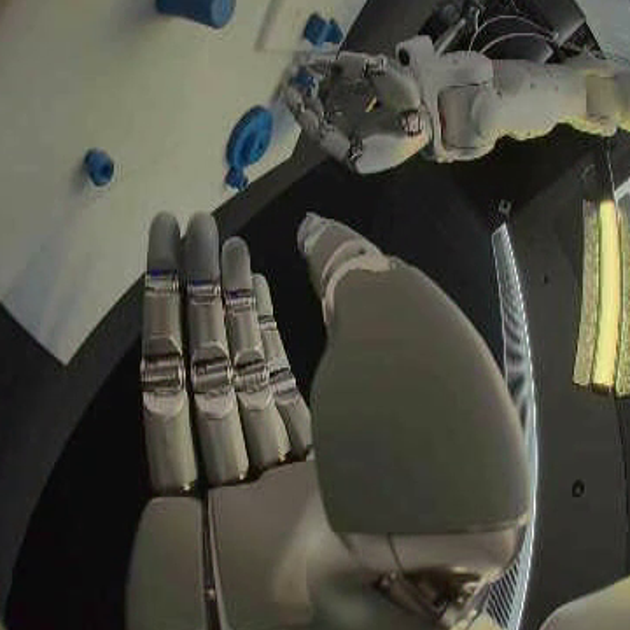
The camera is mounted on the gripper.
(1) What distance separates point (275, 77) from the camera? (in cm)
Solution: About 19.4 centimetres from the camera.
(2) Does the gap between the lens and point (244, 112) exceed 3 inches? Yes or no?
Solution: Yes
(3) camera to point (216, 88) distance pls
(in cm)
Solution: I'd estimate 14.3 centimetres.
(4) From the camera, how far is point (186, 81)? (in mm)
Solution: It's roughly 115 millimetres from the lens.
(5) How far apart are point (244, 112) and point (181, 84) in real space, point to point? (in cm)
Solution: Somewhere around 9.3 centimetres.
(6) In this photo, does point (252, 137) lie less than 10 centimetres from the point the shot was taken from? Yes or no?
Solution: No
